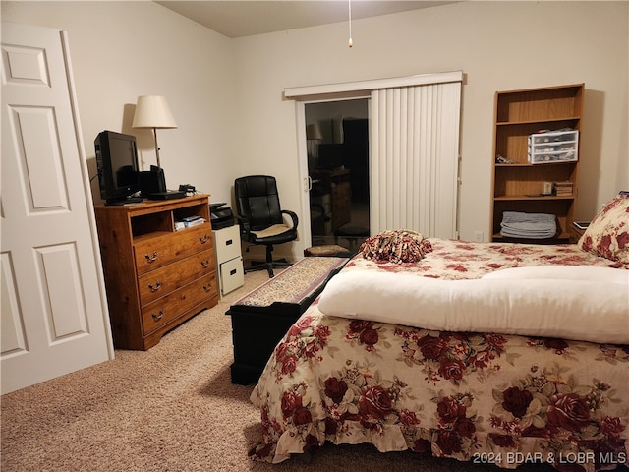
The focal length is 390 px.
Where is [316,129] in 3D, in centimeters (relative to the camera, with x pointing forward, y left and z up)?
(441, -3, 122)

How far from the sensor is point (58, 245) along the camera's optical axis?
2225mm

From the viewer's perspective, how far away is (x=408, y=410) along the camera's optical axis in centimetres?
137

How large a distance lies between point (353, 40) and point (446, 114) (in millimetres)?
1230

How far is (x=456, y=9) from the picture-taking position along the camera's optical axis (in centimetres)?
362

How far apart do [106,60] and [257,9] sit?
1443 mm

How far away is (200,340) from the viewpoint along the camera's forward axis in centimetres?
269

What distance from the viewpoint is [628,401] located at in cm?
118

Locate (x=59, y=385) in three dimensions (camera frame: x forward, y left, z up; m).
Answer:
(2.19, 1.44, -0.85)

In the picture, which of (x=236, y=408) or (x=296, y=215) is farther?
(x=296, y=215)

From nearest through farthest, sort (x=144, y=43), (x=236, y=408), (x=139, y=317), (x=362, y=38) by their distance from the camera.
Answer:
(x=236, y=408) < (x=139, y=317) < (x=144, y=43) < (x=362, y=38)

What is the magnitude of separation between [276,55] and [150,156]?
1.89 metres

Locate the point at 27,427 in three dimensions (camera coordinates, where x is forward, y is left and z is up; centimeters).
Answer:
(184, 137, -91)

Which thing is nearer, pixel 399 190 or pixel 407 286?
pixel 407 286

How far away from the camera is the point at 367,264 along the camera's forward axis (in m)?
2.25

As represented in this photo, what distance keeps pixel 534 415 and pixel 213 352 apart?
187 centimetres

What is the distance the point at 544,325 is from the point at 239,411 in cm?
140

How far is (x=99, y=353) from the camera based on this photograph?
244cm

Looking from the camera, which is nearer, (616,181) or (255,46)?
(616,181)

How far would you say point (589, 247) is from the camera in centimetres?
230

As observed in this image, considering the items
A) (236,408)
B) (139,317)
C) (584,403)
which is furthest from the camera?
(139,317)

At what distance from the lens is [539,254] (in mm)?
2324

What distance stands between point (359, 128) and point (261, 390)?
10.8 feet
